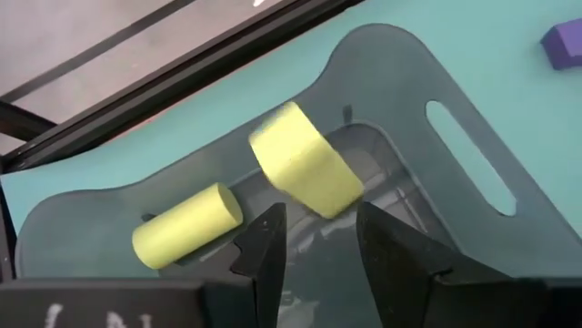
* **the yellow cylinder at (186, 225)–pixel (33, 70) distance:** 176 centimeters
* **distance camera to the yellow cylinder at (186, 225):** 18 centimeters
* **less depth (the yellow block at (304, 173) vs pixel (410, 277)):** Pixel (410, 277)
